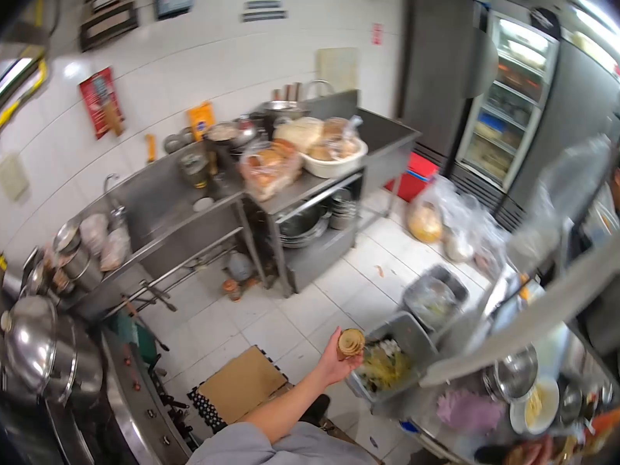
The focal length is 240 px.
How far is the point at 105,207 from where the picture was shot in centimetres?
85.9

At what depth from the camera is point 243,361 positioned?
4.129 ft

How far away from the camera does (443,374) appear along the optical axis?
514mm

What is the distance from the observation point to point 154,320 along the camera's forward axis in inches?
57.21

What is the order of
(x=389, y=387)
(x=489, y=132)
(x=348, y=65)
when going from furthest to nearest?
(x=489, y=132) → (x=348, y=65) → (x=389, y=387)

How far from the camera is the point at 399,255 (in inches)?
71.34

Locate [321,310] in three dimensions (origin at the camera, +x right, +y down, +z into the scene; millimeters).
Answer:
(75, 499, 1482)

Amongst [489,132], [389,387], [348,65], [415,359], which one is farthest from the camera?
[489,132]

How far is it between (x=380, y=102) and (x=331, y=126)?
105.1 centimetres

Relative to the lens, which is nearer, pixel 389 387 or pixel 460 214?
pixel 389 387

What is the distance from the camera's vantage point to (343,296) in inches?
61.35

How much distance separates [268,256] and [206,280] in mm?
571

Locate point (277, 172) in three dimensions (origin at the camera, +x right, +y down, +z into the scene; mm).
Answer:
(-124, -228, 889)

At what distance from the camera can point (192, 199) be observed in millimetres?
1155

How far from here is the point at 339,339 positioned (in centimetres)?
53.0

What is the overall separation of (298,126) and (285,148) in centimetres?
15.1

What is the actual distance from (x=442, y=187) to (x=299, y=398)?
72.98 inches

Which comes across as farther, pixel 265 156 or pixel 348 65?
pixel 348 65

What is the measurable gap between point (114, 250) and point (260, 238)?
0.864 m

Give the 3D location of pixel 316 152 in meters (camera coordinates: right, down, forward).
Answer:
(0.025, -0.336, 0.965)

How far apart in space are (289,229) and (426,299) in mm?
835

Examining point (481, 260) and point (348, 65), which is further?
point (481, 260)

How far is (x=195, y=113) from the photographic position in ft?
3.297
